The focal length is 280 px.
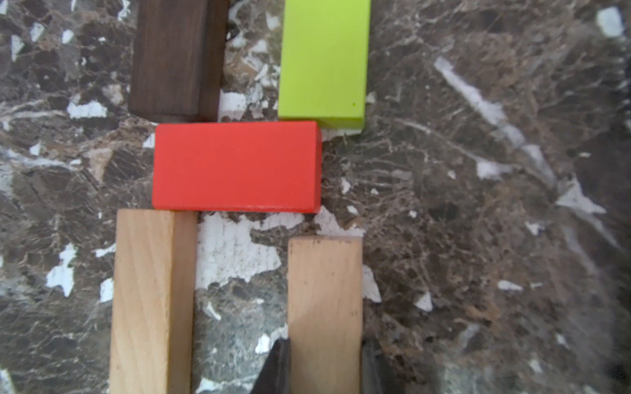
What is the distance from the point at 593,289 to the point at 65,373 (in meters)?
0.21

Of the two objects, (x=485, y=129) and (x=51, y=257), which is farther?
(x=51, y=257)

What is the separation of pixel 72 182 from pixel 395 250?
145mm

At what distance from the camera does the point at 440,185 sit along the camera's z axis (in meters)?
0.10

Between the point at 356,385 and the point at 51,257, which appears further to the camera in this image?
the point at 51,257

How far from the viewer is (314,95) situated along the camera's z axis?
9.5 cm

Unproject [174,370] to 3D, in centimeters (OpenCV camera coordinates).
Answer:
(-5.2, 6.0, 10.4)

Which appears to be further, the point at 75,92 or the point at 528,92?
the point at 75,92

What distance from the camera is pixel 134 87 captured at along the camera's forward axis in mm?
107

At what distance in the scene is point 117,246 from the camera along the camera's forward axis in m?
0.11

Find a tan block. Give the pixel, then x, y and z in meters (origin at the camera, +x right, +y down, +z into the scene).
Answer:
(152, 317), at (-0.059, 0.041, 0.103)

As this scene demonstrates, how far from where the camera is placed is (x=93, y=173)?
0.416 feet

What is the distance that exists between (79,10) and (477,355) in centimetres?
21.7

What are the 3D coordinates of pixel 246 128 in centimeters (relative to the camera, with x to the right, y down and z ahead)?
(-2.4, -2.2, 9.8)

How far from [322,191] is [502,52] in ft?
0.27

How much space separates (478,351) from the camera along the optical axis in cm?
9.6

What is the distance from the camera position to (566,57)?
3.73 inches

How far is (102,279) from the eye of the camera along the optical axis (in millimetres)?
124
